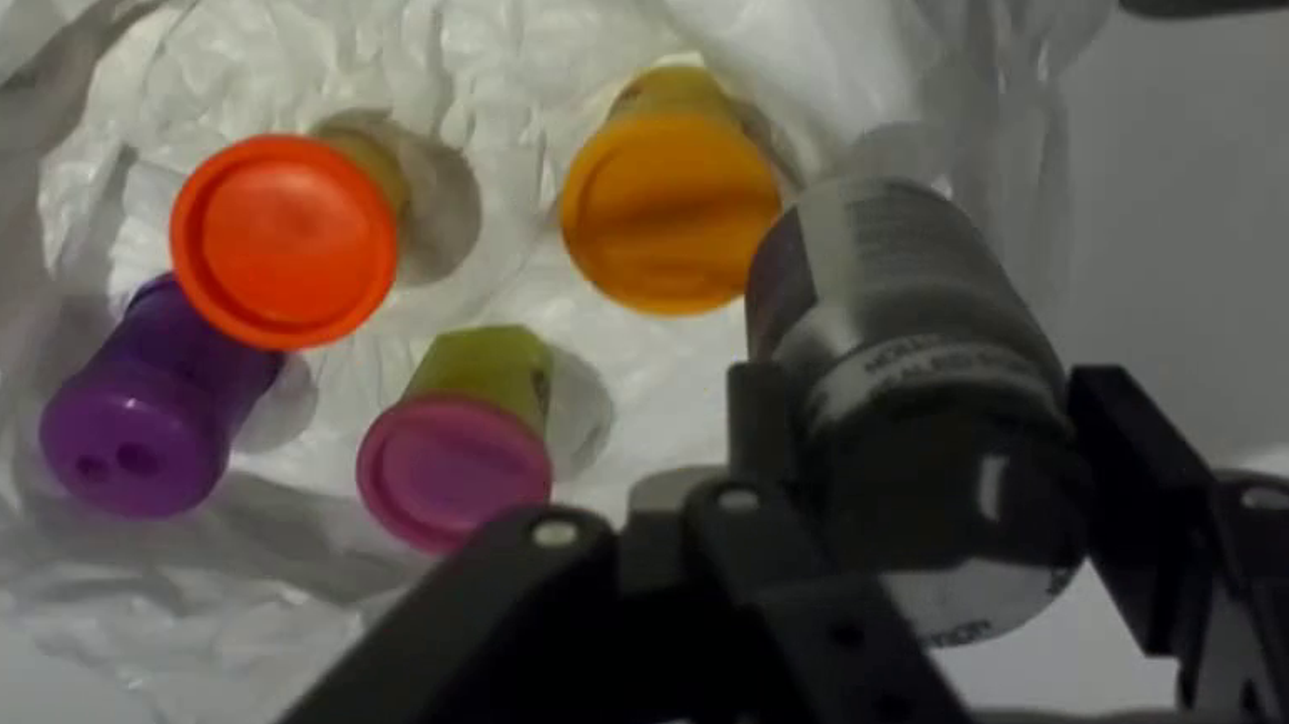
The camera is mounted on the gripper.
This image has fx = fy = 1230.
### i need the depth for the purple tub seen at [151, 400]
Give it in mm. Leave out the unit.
306

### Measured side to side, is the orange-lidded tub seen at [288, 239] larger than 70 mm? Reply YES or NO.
NO

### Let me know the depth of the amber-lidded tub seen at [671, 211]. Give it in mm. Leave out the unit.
282

